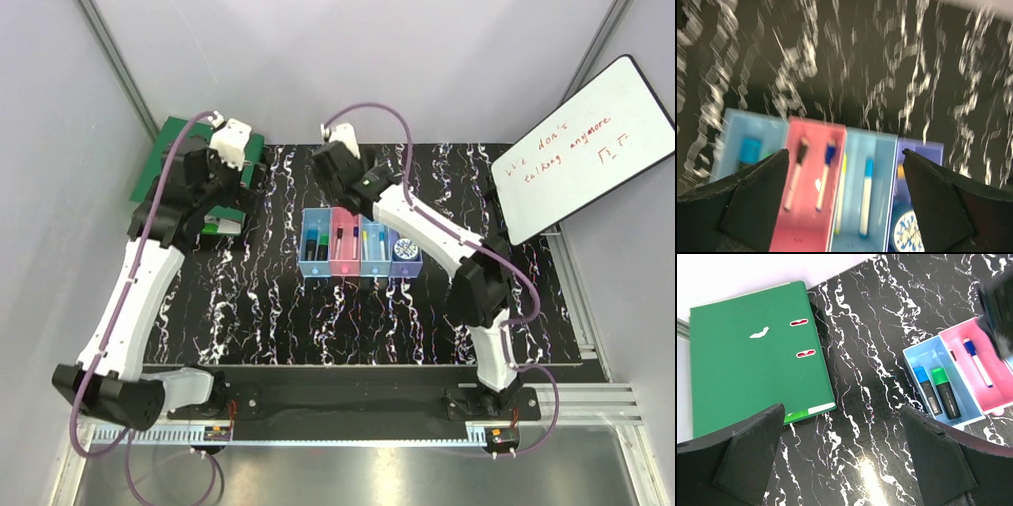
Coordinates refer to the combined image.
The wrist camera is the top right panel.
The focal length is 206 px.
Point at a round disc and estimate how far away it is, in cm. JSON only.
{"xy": [907, 234], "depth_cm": 27.9}
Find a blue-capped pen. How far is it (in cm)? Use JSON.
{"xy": [865, 197], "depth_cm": 33.7}
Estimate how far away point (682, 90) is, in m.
0.312
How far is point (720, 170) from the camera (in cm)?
25.2
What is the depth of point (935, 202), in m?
0.097
